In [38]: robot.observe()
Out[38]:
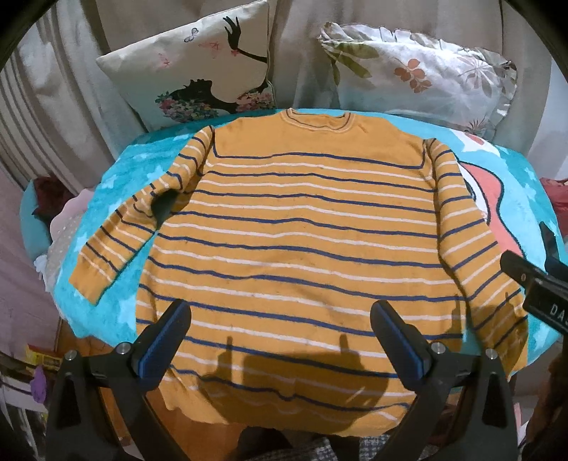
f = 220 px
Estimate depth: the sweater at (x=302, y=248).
The sweater at (x=302, y=248) appears at a camera distance of 9.2 in.

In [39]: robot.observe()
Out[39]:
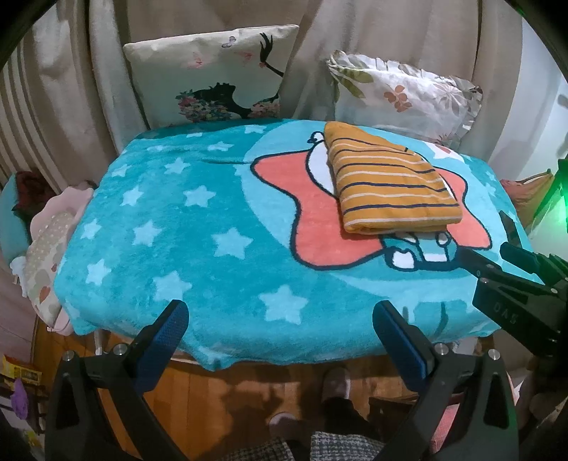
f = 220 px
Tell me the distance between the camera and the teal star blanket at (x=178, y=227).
From the look of it, the teal star blanket at (x=178, y=227) is 12.1 in from the camera.

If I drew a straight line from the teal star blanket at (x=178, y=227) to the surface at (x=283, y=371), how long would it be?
The teal star blanket at (x=178, y=227) and the surface at (x=283, y=371) are 30.6 in apart.

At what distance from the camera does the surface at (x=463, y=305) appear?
The surface at (x=463, y=305) has a depth from the camera of 9.3 in.

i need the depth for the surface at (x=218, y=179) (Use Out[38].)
The surface at (x=218, y=179) sits 12.3 in from the camera.

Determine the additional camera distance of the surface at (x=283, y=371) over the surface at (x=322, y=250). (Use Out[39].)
Relative to the surface at (x=322, y=250), the surface at (x=283, y=371) is further back by 20.1 in.

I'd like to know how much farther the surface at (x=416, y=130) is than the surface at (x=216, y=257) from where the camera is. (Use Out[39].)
The surface at (x=416, y=130) is more remote from the camera than the surface at (x=216, y=257) by 7.5 in.

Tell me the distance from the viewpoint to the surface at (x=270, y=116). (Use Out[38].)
The surface at (x=270, y=116) is at a depth of 15.3 in.

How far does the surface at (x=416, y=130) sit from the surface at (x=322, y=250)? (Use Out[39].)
In the real scene, the surface at (x=322, y=250) and the surface at (x=416, y=130) are separated by 19.2 in, point to point.

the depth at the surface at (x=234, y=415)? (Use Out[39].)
Relative to the camera, the surface at (x=234, y=415) sits at a depth of 26.6 in.

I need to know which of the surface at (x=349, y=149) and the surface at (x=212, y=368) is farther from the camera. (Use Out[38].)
When the surface at (x=349, y=149) and the surface at (x=212, y=368) are compared by camera distance, the farther is the surface at (x=349, y=149).

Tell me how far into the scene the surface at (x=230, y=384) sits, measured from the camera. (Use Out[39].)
From the look of it, the surface at (x=230, y=384) is 29.8 in from the camera.

